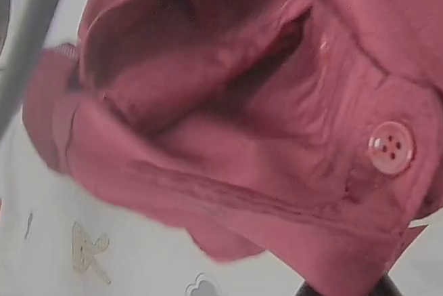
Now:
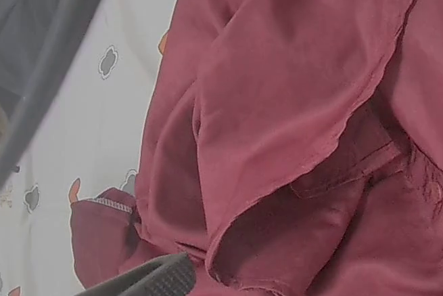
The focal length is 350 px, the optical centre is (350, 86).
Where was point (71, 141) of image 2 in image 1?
[63, 26]
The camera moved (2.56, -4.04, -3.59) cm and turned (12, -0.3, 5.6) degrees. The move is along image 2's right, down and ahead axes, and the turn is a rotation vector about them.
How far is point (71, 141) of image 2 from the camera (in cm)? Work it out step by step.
Same point in image 1: (63, 26)
Lens distortion: too large to triangulate
Estimated depth ≈ 41.7 cm
